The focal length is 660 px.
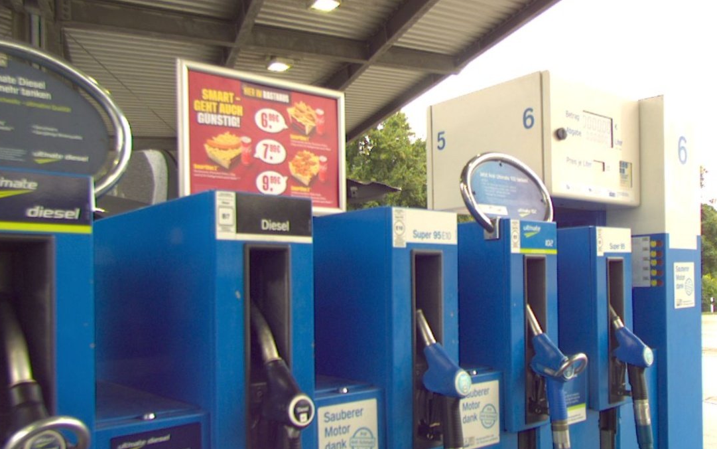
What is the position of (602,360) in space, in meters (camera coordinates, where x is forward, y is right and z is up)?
(12.78, 4.90, -2.62)

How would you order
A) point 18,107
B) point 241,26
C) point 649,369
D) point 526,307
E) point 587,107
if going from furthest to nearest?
point 649,369
point 18,107
point 526,307
point 587,107
point 241,26

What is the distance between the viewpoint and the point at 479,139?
208 cm

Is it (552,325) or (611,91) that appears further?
(552,325)

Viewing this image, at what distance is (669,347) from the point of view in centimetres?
1609

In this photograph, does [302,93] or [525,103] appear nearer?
[302,93]

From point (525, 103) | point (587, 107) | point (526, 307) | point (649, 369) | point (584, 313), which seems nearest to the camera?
point (587, 107)

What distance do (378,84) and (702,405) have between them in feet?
27.0

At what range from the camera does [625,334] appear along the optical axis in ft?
67.8

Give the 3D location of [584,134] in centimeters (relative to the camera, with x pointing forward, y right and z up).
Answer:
(210, 72, 28)

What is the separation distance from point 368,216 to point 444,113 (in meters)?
0.68

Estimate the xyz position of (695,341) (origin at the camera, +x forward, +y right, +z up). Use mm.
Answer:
(18151, 9667, -3189)

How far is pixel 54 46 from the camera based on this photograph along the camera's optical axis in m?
1.06

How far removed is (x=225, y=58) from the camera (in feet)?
5.08

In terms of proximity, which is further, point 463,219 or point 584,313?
point 584,313

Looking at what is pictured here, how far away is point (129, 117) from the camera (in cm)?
116

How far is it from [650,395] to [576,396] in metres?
1.07

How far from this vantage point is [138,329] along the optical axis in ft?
7.72

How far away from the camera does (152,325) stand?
94.9 inches

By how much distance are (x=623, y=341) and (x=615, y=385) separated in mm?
8764

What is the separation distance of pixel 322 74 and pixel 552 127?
75 centimetres

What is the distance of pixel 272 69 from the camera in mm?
1612

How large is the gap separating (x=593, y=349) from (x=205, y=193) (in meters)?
15.5
